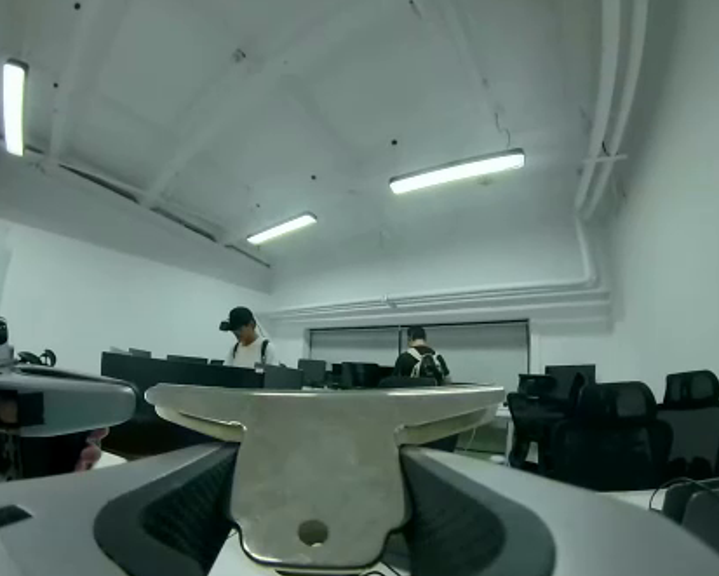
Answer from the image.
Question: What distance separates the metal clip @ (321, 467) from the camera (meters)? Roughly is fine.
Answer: 0.07 meters.

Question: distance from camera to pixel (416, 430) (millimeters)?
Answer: 96 millimeters.

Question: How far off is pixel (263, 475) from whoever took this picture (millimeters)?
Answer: 70 millimeters.

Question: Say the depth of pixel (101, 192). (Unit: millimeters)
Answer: 2607 millimeters.

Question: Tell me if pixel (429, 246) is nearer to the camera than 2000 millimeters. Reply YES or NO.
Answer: NO.

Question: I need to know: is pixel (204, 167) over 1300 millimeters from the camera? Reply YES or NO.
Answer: YES.

